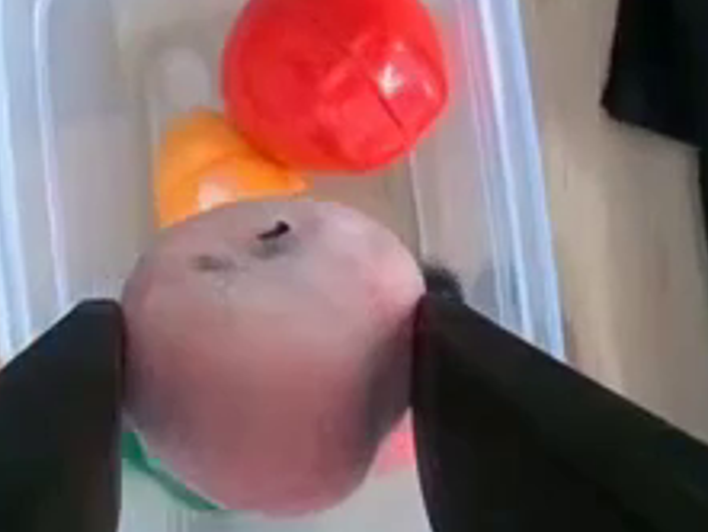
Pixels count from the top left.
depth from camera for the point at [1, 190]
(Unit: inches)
Its depth is about 9.5 in.
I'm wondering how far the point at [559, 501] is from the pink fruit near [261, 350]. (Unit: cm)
That's roughly 3.6 cm.
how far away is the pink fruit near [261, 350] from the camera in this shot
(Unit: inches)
Maybe 4.1 in.
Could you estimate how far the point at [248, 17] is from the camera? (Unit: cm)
The point at [248, 17] sits about 26.8 cm away.
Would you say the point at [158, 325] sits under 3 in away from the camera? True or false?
false
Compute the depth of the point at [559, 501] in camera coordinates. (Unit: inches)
3.0 in.
